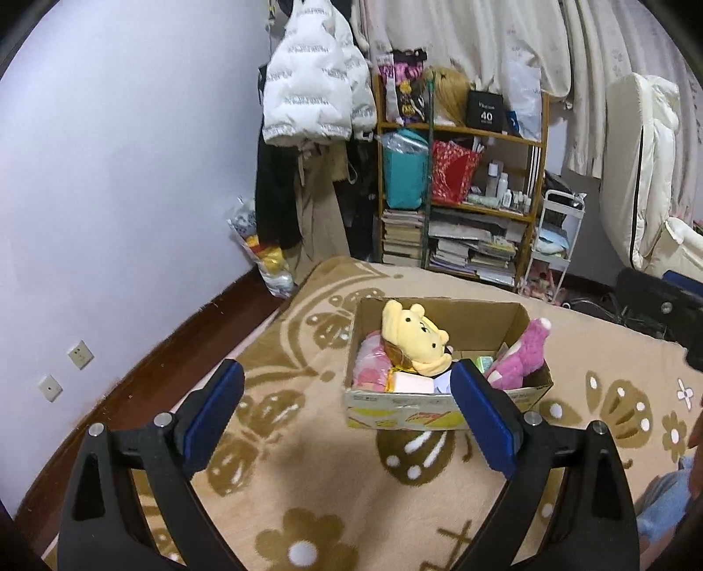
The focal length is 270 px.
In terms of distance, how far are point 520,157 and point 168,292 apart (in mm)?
1684

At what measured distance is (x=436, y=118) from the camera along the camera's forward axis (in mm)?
905

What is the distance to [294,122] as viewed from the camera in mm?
694

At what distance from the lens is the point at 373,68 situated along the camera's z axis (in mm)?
824

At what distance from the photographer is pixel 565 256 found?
0.897 meters

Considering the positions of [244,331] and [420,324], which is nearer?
[420,324]

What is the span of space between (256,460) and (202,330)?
1011 millimetres

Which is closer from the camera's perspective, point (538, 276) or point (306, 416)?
point (306, 416)

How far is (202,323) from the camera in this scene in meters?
1.119

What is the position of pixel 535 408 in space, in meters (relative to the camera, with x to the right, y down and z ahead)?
(0.287, 0.186, 0.311)

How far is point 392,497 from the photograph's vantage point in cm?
24.6

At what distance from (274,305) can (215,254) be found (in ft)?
1.295

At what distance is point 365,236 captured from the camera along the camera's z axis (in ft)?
4.224

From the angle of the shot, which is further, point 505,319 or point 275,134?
point 275,134

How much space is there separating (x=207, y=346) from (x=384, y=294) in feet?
2.982

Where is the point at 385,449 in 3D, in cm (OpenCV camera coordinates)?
(4.8, 20.7, 30.0)

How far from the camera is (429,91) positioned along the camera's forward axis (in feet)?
2.716

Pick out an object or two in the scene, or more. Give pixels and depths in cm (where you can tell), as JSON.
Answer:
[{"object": "white cart", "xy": [554, 237], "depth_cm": 91.2}, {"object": "purple wall", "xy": [110, 176]}, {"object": "yellow plush dog", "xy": [413, 336], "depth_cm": 32.6}, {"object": "pink plush toy", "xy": [523, 356], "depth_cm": 24.7}, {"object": "cardboard box", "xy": [444, 415], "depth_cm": 27.5}, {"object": "bookshelf", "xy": [483, 210], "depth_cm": 99.3}]
